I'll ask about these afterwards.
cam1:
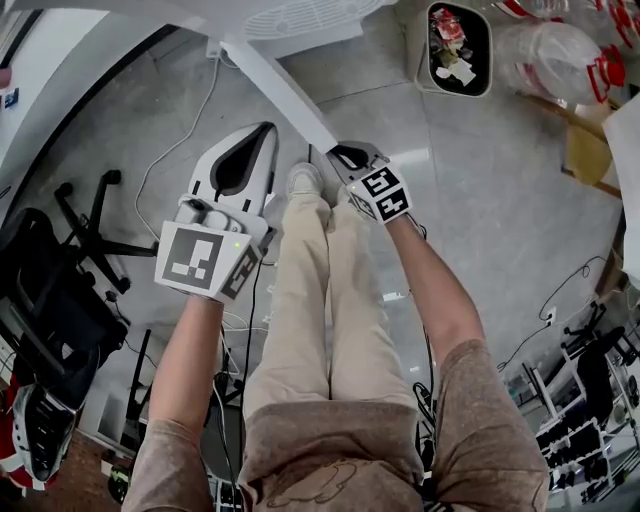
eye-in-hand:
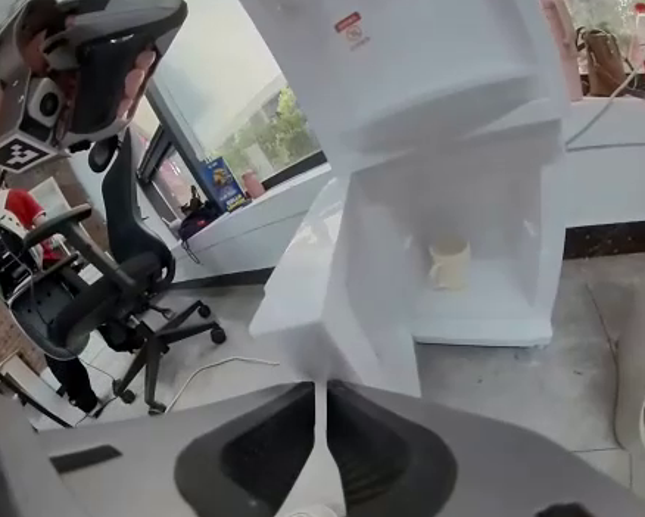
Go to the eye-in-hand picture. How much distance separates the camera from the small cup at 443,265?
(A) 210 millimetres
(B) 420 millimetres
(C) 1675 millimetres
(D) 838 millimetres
(B) 420 millimetres

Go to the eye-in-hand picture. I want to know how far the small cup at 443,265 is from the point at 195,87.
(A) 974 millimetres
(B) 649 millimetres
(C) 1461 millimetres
(C) 1461 millimetres

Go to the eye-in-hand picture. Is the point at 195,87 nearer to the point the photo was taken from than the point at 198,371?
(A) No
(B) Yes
(A) No

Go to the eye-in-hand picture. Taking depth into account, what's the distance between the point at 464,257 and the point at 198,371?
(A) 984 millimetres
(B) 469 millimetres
(A) 984 millimetres

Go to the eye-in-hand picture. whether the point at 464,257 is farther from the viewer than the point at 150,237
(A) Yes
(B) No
(B) No

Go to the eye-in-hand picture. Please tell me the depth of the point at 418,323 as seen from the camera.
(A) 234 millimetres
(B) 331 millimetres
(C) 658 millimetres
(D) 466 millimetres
(D) 466 millimetres

